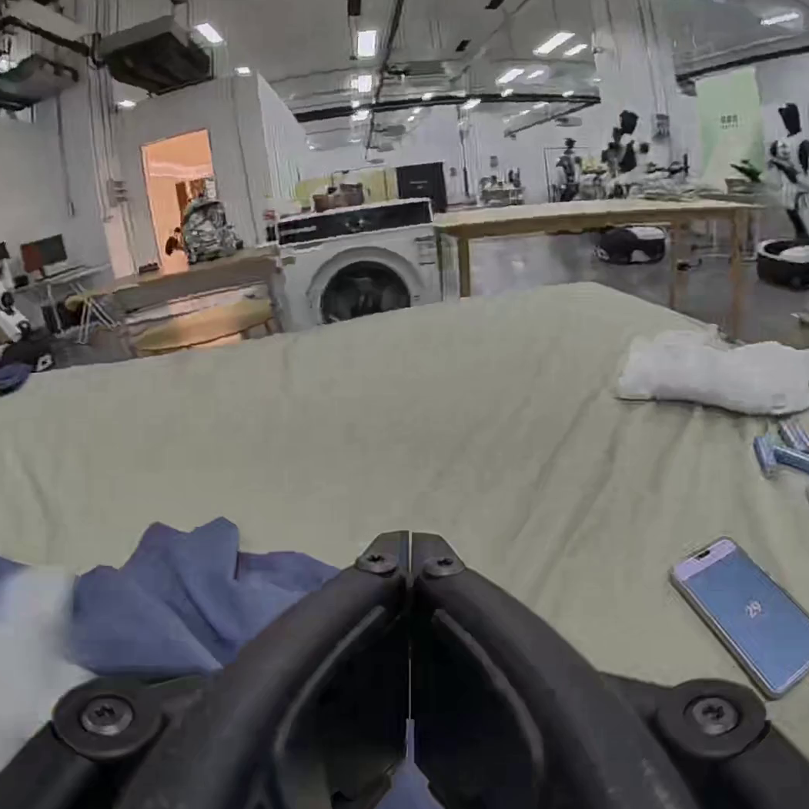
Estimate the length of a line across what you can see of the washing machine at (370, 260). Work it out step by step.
Real size ~ 59.2 cm
Edges: (283, 274), (436, 250)
Apparent size = sqrt((436 - 283)**2 + (274 - 250)**2) = 155 px
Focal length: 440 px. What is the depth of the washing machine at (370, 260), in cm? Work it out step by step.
Depth = focal length * real size / apparent size = 440 * 59.2 / 155 = 168.1 cm
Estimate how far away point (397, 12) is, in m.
5.295
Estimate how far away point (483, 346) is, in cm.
83.4
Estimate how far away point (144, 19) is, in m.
5.401
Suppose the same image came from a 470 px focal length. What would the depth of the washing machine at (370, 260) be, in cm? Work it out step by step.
Depth = focal length * real size / apparent size = 470 * 59.2 / 155 = 179.5 cm
